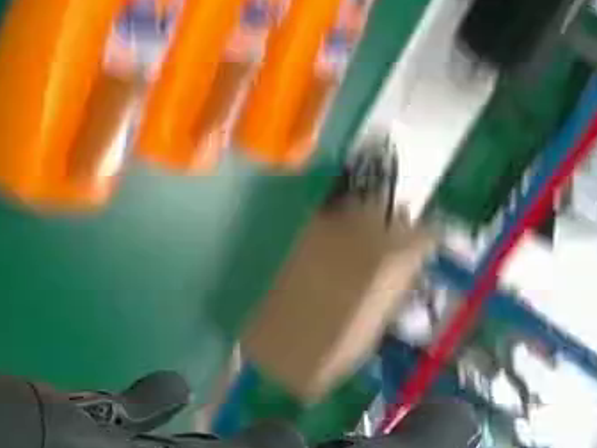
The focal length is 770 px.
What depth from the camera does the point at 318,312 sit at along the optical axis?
2.871ft

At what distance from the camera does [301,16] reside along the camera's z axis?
52.1cm

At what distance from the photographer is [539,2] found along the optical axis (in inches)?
36.99

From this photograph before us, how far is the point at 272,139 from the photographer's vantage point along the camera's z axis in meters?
0.557

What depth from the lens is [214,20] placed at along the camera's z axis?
1.375 ft

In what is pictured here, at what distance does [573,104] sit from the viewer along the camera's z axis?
7.212 feet

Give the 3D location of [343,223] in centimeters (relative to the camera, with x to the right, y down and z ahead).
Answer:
(5.2, -0.1, 88.8)

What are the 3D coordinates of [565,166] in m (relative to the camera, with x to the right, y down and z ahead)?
(0.730, -0.157, 2.119)

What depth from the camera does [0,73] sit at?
1.156ft

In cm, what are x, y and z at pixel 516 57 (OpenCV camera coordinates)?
(27.1, -20.7, 96.8)

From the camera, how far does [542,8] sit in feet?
3.085

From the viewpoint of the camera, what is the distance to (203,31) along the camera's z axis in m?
0.418
